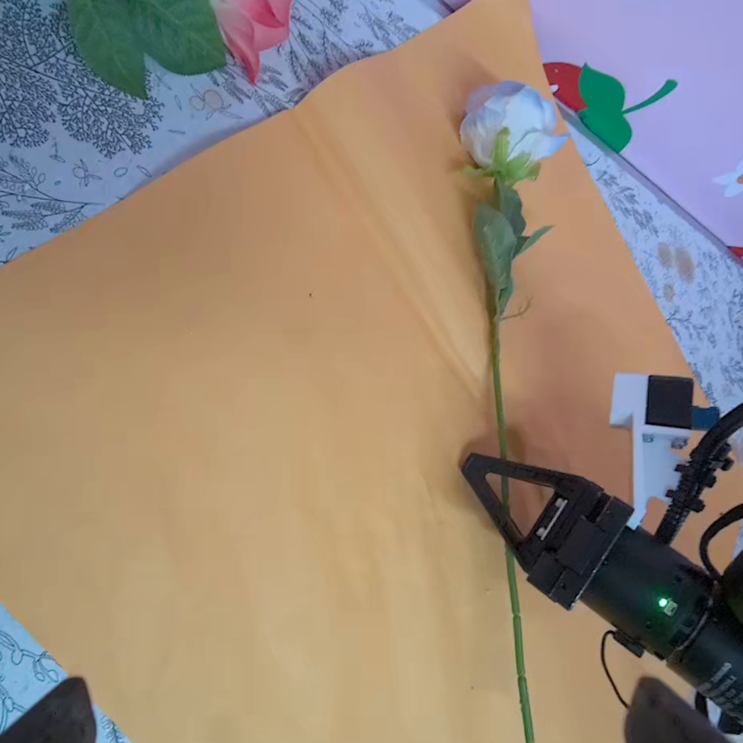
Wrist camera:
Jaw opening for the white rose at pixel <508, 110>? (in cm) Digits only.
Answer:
6.9
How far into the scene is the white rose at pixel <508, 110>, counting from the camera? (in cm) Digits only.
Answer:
38.7
